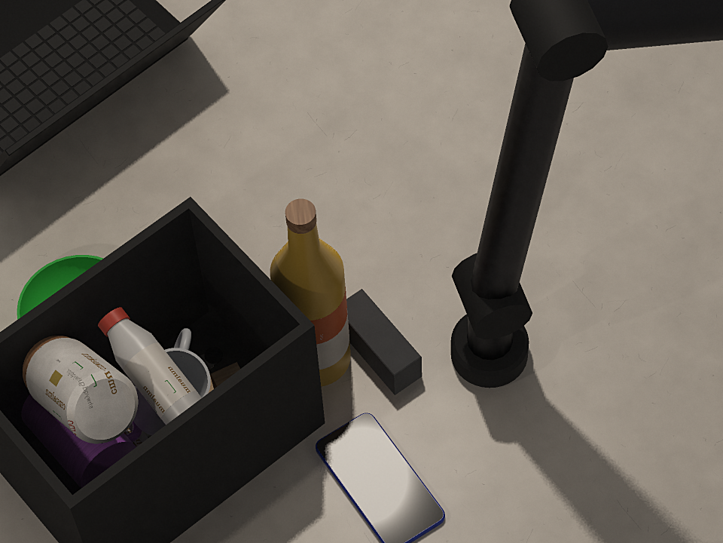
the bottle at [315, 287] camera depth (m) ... 2.1
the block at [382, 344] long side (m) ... 0.1
